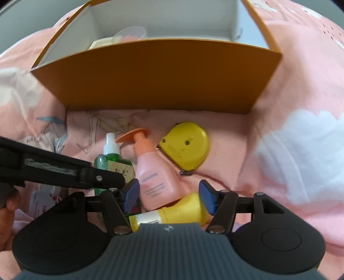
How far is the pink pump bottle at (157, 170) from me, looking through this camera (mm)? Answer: 164 millimetres.
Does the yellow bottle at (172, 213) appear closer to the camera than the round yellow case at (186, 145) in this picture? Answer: Yep.
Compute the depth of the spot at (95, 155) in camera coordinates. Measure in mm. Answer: 204 millimetres.
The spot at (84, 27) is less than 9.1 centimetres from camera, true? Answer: Nope.
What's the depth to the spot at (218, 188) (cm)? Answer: 17.9 centimetres.
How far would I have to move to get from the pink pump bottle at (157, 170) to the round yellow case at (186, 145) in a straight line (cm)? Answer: 4.5 centimetres.
